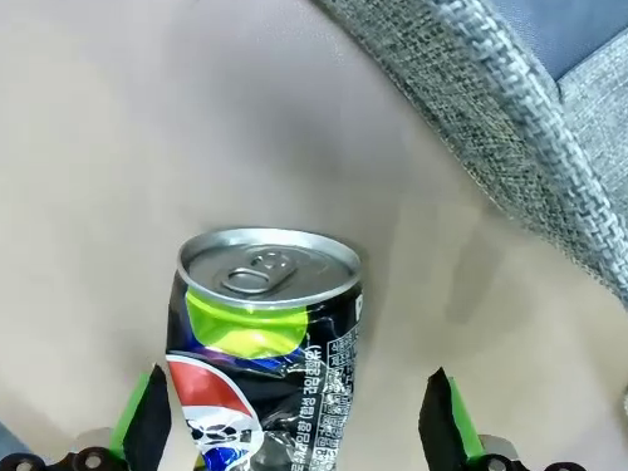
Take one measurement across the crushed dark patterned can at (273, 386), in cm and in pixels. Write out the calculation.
Physical size: about 5.1 cm
Edge pixels: (172, 379), (352, 392)
Size in pixels = sqrt((352 - 172)^2 + (392 - 379)^2) = 180 px
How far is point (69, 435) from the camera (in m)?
0.202
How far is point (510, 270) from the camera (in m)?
0.141
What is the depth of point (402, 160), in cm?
13.2
